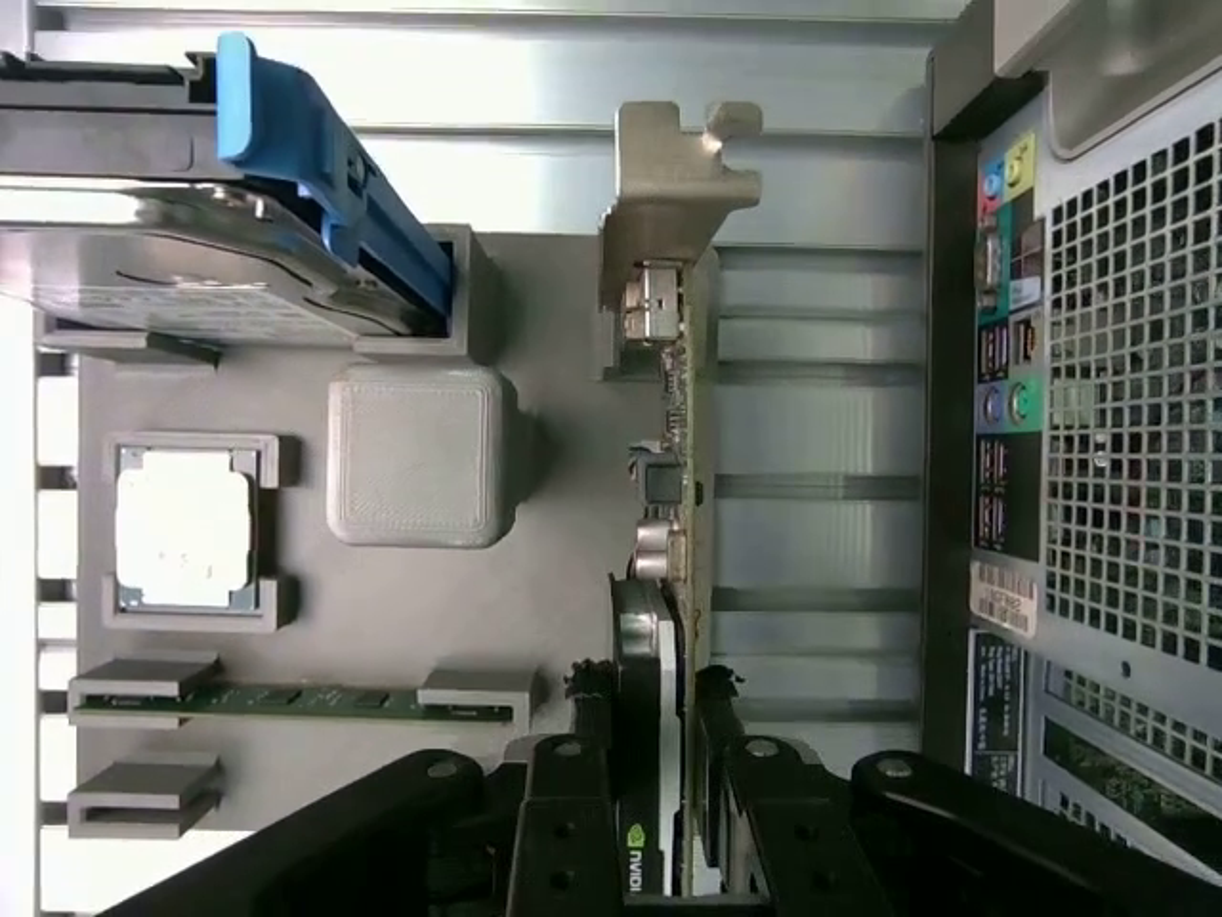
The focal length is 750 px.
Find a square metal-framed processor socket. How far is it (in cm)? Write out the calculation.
Pixel: (193, 568)
Edges: (196, 434), (196, 629)
Size in pixels = 629 - 434 = 195 px
True size: about 6.4 cm
Distance = focal length * true size / size in pixels = 750 * 6.4 / 195 = 24.6 cm
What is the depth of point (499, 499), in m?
0.118
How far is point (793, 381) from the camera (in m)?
0.260
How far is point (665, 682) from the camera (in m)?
0.138
